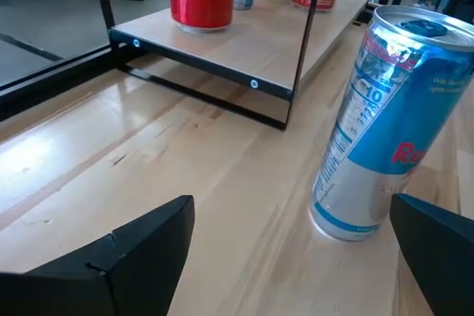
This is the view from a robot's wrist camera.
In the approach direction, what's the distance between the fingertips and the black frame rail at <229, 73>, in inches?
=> 7.3in
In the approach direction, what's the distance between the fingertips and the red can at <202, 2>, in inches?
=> 9.3in
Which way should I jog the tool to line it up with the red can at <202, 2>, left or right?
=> left
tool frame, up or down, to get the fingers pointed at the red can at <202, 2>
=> up
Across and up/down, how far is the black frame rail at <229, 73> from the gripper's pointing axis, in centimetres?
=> left: 4.5cm and up: 3.2cm
